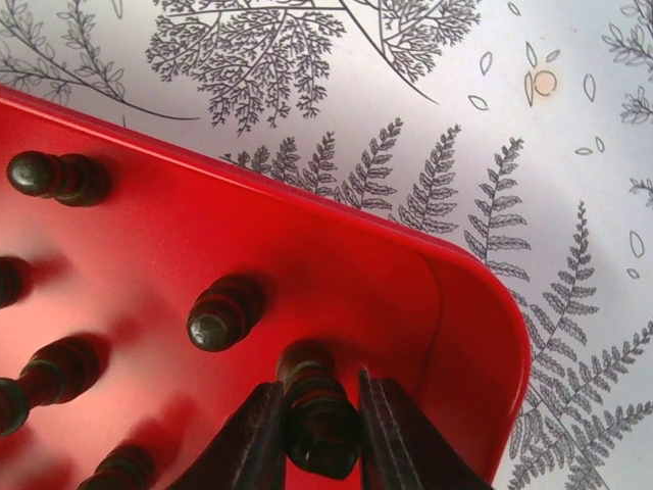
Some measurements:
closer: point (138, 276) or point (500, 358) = point (500, 358)
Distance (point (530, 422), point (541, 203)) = 2.7 in
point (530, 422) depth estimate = 5.4 in
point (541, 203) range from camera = 5.3 in
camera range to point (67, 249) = 5.0 in
